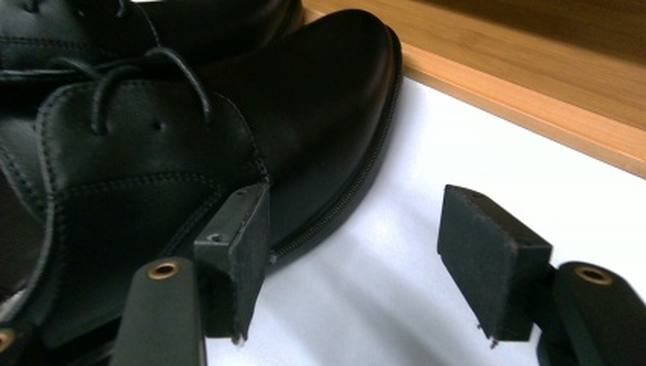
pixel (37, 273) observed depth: 9.4 centimeters
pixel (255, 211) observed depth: 8.3 centimeters
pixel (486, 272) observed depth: 7.8 centimeters
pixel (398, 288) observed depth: 15.4 centimeters
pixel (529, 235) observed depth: 7.1 centimeters
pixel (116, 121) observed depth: 11.0 centimeters
